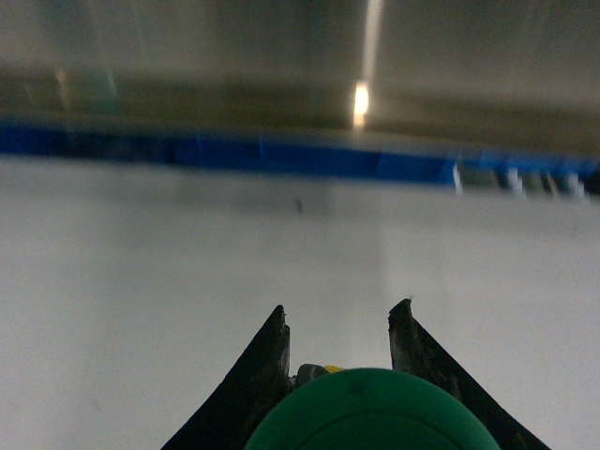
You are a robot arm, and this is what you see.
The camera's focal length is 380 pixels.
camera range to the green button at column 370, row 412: 5.9 centimetres
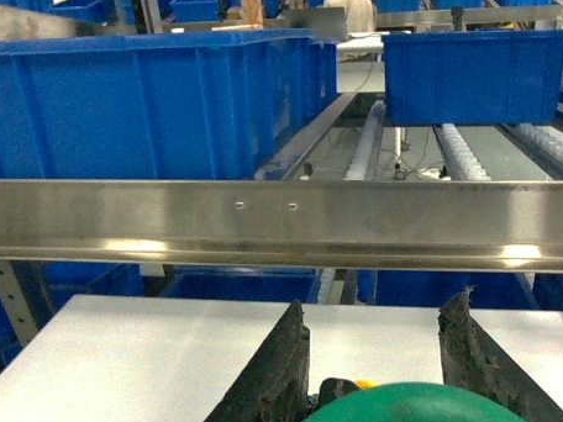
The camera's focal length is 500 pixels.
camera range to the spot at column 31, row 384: 55.1 centimetres
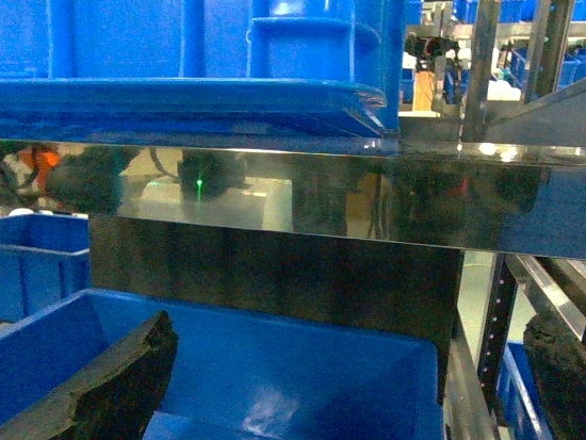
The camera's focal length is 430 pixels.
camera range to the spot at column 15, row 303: 86.8 centimetres
